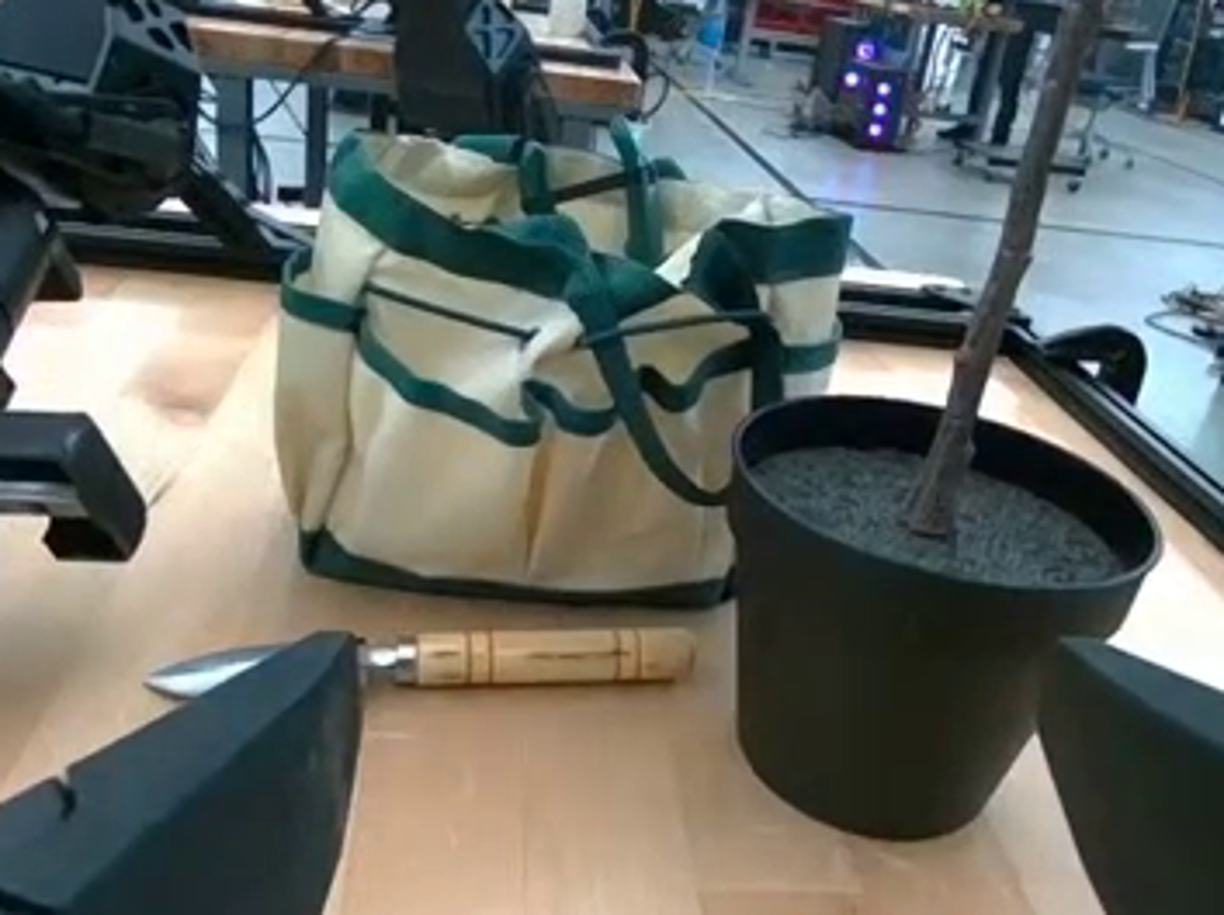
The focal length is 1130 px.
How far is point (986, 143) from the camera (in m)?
5.038
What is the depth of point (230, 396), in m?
0.531
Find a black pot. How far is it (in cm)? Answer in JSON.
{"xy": [927, 604], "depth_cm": 27.3}
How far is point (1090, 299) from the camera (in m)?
3.423
